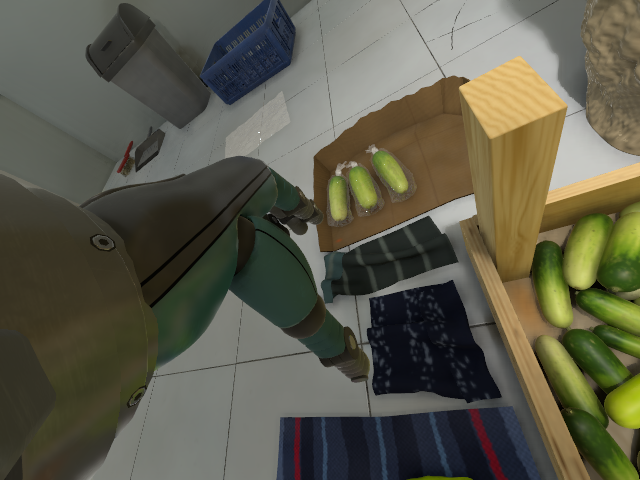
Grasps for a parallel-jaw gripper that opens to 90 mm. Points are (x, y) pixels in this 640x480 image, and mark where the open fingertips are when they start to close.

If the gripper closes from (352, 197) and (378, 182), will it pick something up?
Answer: Yes

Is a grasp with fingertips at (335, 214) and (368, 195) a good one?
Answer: No

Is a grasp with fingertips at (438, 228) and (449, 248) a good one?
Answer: No

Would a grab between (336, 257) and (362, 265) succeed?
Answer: No

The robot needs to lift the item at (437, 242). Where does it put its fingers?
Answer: [[376, 251], [382, 271]]

